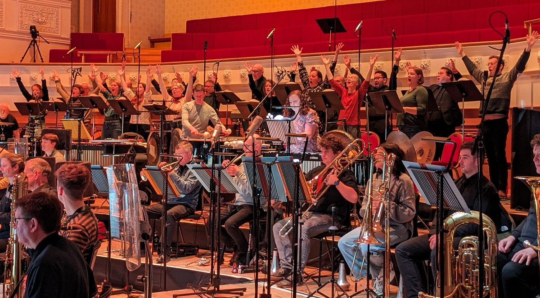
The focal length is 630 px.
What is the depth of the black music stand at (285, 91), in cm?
727.7
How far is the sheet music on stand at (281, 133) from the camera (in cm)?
660.9
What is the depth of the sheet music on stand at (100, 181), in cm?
636.3
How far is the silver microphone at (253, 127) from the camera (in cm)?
448.0
